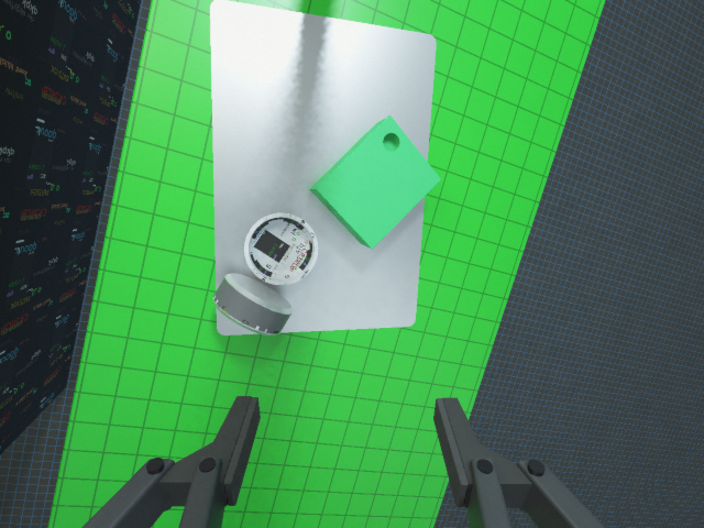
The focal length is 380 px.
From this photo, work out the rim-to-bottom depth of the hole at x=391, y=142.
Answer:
1.3 cm
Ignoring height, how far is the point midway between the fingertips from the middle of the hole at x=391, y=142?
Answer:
18.4 cm
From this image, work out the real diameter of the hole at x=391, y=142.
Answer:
2.0 cm
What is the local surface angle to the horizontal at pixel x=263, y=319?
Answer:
16°
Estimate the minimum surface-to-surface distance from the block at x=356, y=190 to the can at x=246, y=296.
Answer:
11.4 cm
